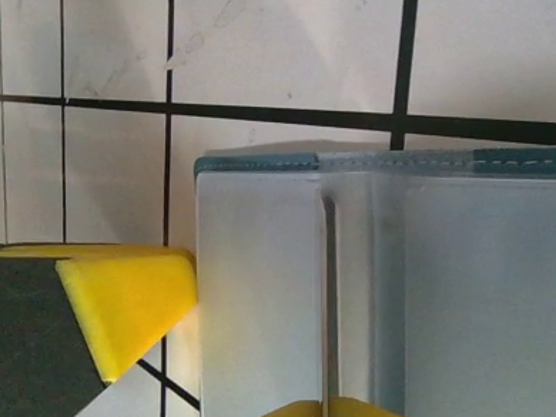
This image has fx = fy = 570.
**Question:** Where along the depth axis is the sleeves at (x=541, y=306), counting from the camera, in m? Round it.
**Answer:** 0.09

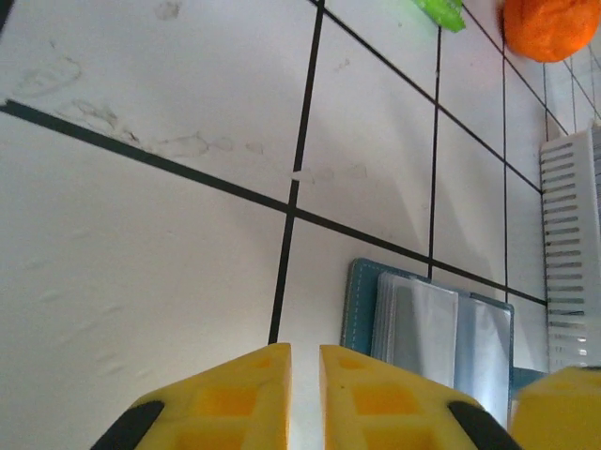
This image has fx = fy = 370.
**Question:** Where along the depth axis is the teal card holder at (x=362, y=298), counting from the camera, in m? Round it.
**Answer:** 0.16

